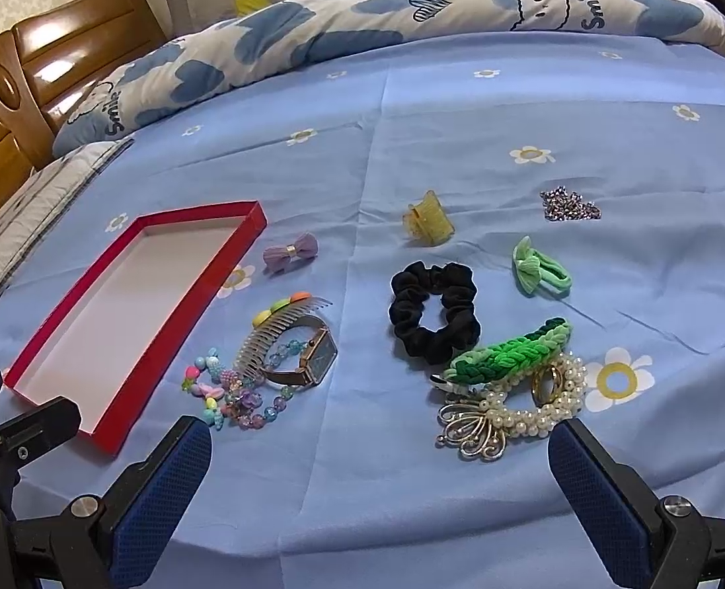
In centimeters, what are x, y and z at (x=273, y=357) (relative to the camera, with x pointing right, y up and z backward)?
(-6.3, -4.5, -28.3)

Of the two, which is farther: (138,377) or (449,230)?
(449,230)

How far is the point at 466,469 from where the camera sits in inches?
7.62

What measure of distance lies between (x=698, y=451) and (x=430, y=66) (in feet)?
2.481

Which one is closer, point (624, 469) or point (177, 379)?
point (624, 469)

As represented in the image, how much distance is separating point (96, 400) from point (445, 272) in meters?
0.309

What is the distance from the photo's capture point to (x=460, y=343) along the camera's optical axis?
237 millimetres

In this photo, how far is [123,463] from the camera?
0.780 feet

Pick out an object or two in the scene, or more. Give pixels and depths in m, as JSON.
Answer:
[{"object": "black scrunchie", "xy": [435, 312], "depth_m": 0.279}]

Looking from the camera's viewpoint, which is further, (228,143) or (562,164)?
(228,143)

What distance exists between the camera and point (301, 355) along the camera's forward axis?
0.848 feet

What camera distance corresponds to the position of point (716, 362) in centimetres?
16.6

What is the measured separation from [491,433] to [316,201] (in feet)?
1.011

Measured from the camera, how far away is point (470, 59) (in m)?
0.688

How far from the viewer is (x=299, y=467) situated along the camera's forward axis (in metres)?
0.216

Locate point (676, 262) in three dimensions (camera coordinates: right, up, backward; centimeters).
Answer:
(24.4, 2.6, -24.8)

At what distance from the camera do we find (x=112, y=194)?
65.7 cm

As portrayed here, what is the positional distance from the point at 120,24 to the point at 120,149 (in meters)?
0.942
